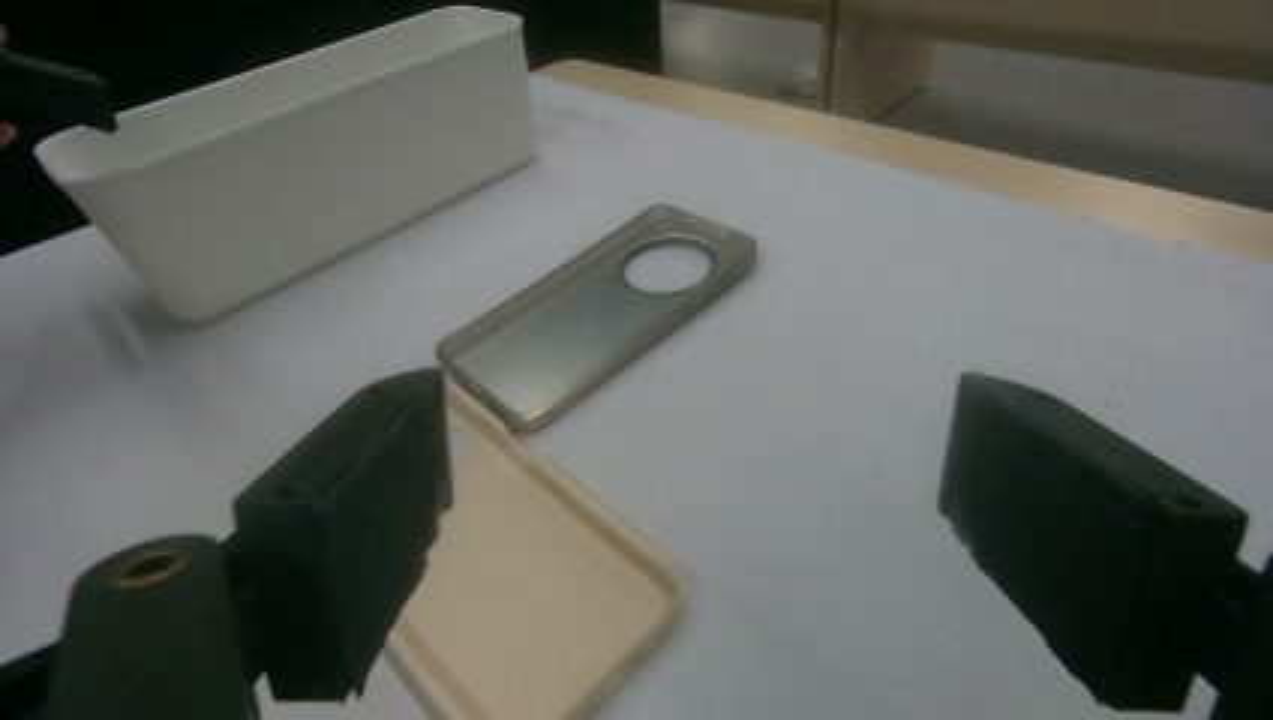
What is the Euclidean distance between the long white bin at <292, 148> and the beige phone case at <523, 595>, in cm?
28.3
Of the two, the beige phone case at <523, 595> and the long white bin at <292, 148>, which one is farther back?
long white bin
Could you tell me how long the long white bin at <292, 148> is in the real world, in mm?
257
